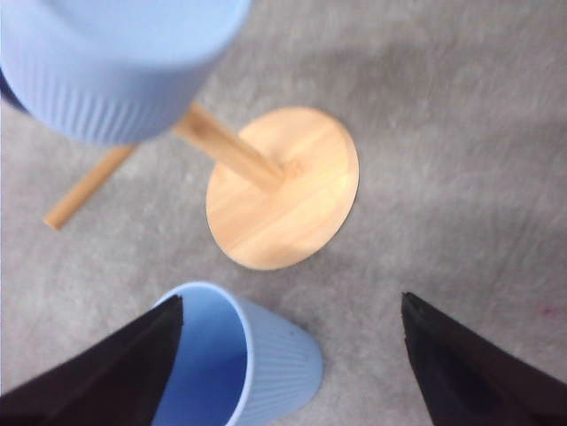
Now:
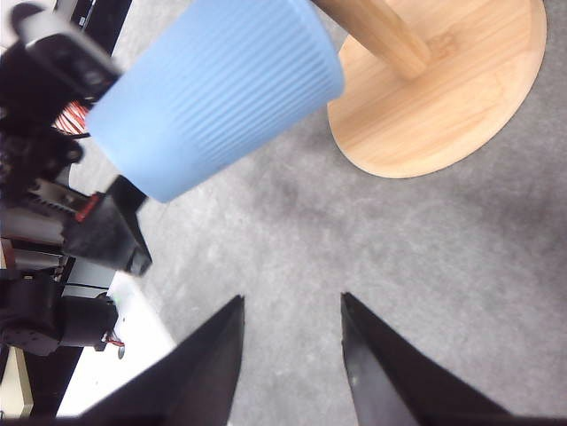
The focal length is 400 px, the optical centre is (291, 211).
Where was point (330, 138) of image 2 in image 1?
[211, 241]
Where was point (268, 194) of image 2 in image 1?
[155, 297]
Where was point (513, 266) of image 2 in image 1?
[362, 330]
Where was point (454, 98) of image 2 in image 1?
[304, 207]
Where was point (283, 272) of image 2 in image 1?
hidden
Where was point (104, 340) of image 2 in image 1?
out of view
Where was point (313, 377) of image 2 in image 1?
out of view
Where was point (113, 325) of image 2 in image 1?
out of view
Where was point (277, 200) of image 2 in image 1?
hidden
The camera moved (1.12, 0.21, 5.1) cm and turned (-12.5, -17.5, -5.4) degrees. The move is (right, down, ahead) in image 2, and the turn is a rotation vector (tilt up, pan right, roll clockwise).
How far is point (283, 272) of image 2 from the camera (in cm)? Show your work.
In image 1: hidden, so can't triangulate
Estimated depth ≈ 32.6 cm
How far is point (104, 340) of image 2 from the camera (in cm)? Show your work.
In image 1: out of view, so can't triangulate
Estimated depth ≈ 50.1 cm
